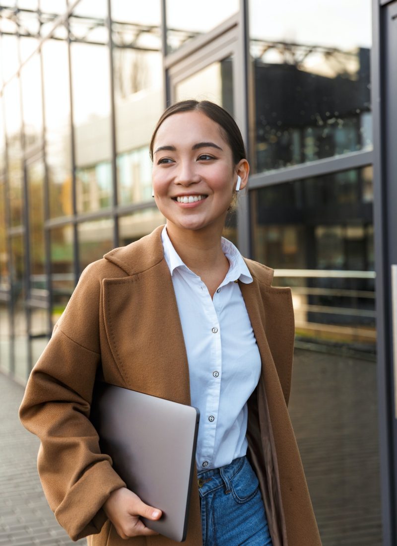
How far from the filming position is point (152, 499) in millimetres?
1604

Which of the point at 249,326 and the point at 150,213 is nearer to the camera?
the point at 249,326

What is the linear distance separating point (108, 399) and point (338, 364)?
160 inches

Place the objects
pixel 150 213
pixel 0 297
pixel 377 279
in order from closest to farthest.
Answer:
pixel 377 279
pixel 150 213
pixel 0 297

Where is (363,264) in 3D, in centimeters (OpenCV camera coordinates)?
(275, -14, 1120)

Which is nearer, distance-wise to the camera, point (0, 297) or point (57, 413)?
point (57, 413)

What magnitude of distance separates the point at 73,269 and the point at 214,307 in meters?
6.87

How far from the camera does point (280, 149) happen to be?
13.9ft

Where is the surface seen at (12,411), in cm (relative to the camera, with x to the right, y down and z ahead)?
(-245, 182, 886)

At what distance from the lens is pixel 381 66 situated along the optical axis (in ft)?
10.1

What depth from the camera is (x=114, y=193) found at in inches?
269

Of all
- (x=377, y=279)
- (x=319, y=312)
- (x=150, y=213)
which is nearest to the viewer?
(x=377, y=279)

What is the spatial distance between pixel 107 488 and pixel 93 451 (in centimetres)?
11

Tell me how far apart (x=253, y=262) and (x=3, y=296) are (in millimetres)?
11058

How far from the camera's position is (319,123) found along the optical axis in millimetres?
4008

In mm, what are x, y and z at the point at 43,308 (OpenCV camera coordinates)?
(-2266, 519, 9836)

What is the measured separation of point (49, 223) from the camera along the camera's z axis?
9.48m

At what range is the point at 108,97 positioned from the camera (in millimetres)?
7094

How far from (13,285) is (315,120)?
29.5 feet

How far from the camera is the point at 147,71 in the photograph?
19.8ft

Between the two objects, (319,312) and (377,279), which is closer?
(377,279)

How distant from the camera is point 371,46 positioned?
3.21m

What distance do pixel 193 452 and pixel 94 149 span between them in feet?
21.1
